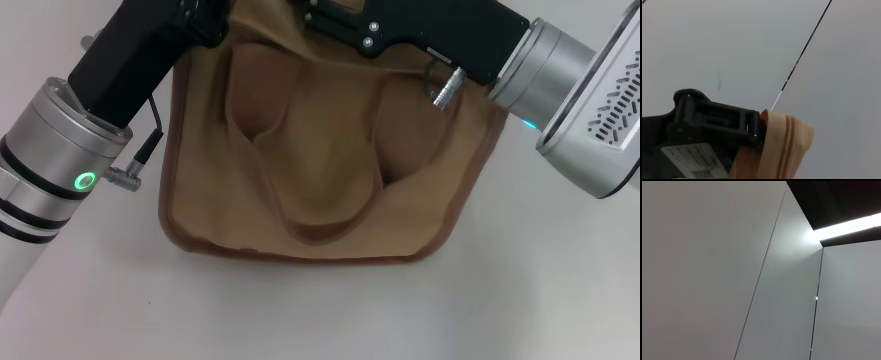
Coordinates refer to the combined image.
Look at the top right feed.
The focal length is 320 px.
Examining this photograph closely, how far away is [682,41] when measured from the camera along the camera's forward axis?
29.62 inches

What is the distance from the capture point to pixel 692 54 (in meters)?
0.76

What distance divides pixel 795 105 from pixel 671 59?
12.57 inches

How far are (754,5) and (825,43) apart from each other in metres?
0.21

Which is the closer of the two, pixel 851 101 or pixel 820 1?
pixel 851 101

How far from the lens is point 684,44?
75.4 cm

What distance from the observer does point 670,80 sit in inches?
29.21

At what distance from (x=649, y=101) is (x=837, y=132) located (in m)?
0.41

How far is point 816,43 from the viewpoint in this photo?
89.2 cm

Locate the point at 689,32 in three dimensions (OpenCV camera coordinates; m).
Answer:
(-0.168, -0.134, 0.758)

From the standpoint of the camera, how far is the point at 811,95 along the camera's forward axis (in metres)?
0.80

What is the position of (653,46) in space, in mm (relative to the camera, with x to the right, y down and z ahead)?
(-239, -96, 724)

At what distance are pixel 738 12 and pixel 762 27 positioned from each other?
7.5cm

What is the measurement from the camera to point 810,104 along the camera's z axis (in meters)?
0.78

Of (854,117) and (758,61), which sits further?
(758,61)

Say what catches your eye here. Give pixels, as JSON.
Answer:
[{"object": "zipper", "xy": [786, 143]}]

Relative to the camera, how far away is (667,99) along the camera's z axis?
74.1cm
